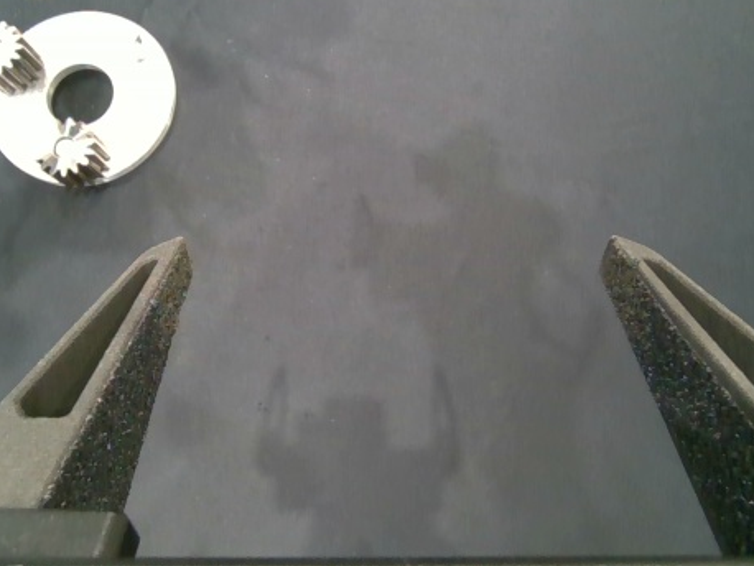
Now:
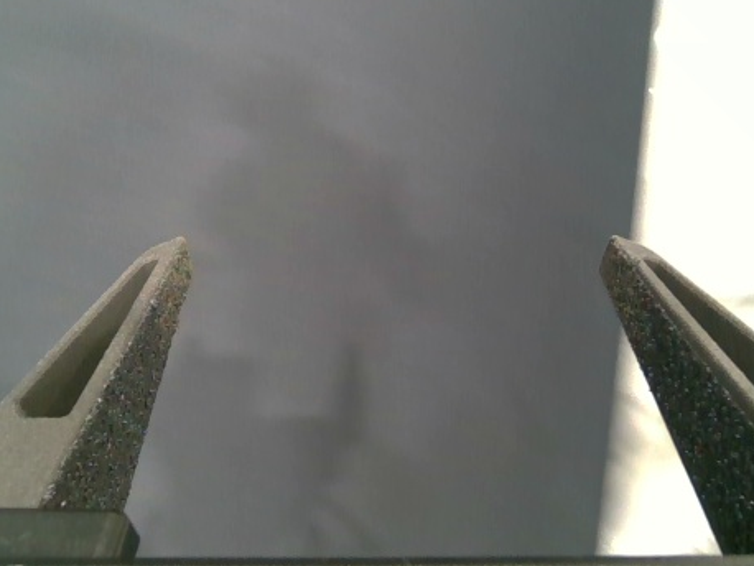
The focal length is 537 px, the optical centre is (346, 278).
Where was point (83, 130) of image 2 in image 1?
[300, 204]
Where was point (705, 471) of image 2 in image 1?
on the gripper
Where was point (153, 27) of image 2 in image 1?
[372, 120]
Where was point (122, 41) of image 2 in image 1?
[344, 132]
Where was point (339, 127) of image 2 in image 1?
[528, 224]
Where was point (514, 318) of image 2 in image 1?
hidden
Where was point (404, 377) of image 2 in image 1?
[560, 482]
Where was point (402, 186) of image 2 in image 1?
[584, 289]
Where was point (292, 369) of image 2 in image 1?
[448, 450]
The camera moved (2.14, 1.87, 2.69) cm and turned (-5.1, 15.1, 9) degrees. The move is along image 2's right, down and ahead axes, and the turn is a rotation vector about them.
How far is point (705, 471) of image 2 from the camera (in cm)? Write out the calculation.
Same point in image 1: it moves with the camera, so can't triangulate
Depth ~ 8.8 cm
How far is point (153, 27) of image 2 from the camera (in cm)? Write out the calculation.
Same point in image 1: (372, 120)
Lens distortion: small
Without the rotation = (372, 120) rotated by (5.1, -15.1, -9) degrees = (197, 70)
Disparity in x = 197 - 153 = 44 px
Pixels from centre = 197 - 346 = -149 px
Depth = (focal length * move right - pixels from centre * move ahead) / disparity = (537 * 2.14 - (-149) * 2.69) / 44 = (1149.18 - (-400.81)) / 44 = 1549.99 / 44 = 35.2 cm
